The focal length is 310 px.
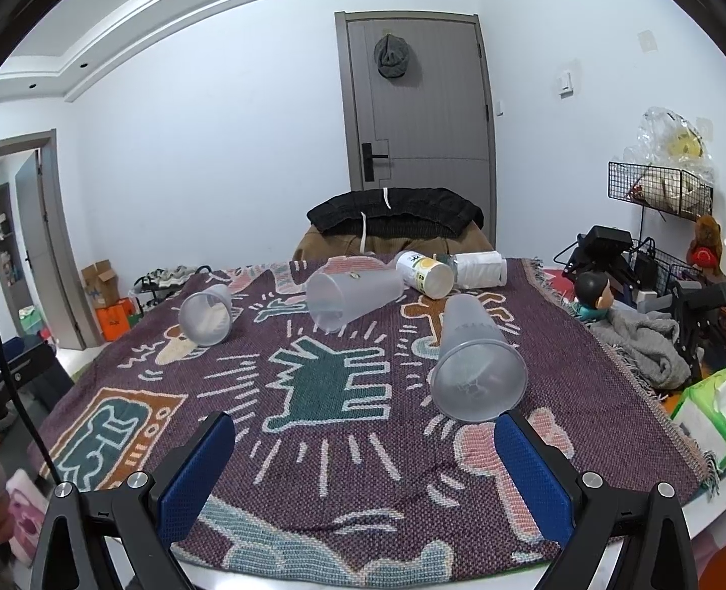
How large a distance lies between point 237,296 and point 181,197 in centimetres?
166.1

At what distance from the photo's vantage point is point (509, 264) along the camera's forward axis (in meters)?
0.594

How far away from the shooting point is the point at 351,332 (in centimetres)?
44.0

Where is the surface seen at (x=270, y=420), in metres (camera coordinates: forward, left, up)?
(0.283, 0.092, -0.124)

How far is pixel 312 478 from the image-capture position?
21.7cm

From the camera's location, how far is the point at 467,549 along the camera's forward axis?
0.144 m

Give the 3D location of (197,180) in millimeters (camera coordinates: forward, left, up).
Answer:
(1746, 1082, 776)

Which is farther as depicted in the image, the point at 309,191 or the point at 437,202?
the point at 309,191

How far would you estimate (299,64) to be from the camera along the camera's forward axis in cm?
146.5

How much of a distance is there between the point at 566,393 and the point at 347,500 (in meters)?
0.242

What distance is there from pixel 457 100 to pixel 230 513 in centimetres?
199.1

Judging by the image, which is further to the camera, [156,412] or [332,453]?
[156,412]

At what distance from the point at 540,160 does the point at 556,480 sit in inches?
56.58

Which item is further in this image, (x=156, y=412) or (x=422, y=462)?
(x=156, y=412)

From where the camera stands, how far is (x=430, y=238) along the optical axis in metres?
0.789

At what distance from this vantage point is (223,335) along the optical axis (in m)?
0.437

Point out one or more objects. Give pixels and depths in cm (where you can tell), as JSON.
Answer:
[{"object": "tall cup", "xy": [475, 362]}, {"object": "yellow-labelled can", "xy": [425, 275], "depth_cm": 49.3}, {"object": "tissue box", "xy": [720, 411]}, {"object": "grey cloth", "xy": [647, 346]}, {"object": "white bottle", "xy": [480, 270], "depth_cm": 51.5}]

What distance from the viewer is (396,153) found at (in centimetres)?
166.8
